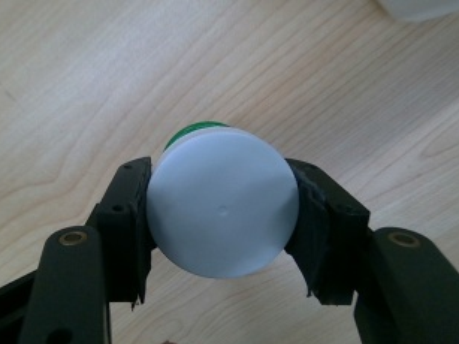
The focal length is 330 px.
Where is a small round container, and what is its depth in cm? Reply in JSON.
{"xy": [222, 192], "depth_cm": 8.8}
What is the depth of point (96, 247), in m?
0.07
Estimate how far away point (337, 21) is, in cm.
16.0
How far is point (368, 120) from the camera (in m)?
0.17
